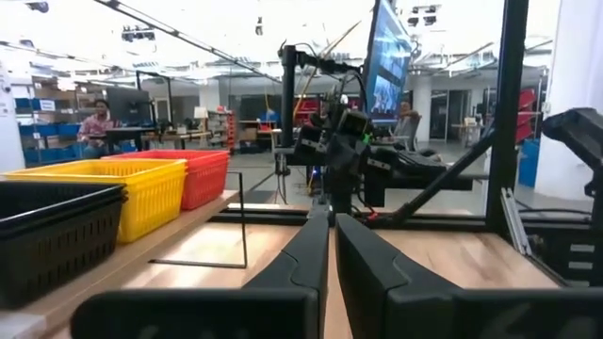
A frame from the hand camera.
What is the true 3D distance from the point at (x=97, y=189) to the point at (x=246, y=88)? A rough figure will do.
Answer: 5.14 m
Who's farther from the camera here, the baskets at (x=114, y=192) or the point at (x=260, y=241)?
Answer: the point at (x=260, y=241)
